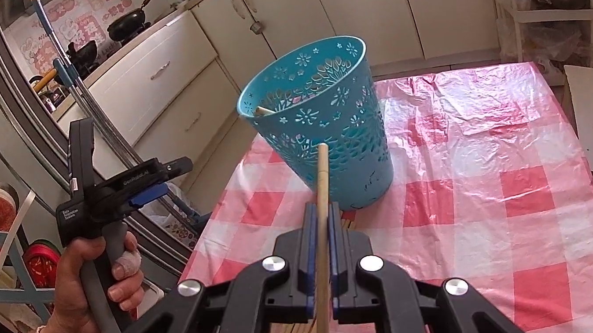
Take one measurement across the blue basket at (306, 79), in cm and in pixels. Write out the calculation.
True size ≈ 10.6 cm
Opposite edges: (267, 141), (380, 114)
Apparent size = √((380 - 267)² + (141 - 114)²) = 116 px
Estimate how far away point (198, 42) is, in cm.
130.0
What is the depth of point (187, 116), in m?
1.269
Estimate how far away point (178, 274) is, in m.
0.516
